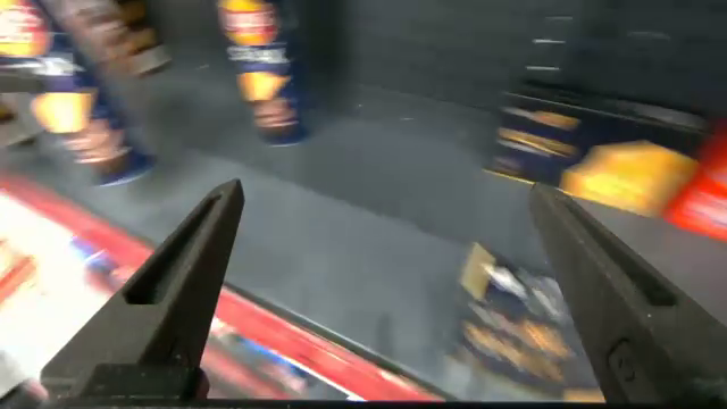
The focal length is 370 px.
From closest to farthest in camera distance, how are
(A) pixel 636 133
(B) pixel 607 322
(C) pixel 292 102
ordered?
(B) pixel 607 322 < (A) pixel 636 133 < (C) pixel 292 102

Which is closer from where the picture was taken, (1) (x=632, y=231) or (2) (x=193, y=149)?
(1) (x=632, y=231)

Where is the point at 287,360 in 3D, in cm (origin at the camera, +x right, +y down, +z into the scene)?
(-6.4, 13.6, 32.1)

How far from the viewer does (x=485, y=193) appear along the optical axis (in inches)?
15.66

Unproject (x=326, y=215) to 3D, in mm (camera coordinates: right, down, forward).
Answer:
(-38, 12, 399)

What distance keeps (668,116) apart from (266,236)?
1.268ft

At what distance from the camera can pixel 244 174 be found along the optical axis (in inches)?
17.52

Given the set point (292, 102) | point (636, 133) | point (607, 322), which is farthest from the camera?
point (292, 102)

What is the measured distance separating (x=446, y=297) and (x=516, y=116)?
194mm

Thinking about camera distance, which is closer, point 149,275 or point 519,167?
point 149,275

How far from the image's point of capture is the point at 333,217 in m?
0.40

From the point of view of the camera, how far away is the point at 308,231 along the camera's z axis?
1.274ft

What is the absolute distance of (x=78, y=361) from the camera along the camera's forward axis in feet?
0.21

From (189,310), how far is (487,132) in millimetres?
429

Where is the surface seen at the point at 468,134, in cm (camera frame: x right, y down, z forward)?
(13.0, -8.4, 45.2)

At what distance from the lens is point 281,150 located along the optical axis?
0.47 metres

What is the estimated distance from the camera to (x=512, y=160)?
1.330 feet

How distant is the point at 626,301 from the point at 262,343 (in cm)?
31.2

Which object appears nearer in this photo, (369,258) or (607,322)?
(607,322)

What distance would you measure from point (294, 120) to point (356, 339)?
0.28 metres

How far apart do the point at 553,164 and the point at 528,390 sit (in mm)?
224

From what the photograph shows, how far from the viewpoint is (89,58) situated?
0.35m

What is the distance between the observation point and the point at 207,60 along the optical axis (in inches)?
24.15
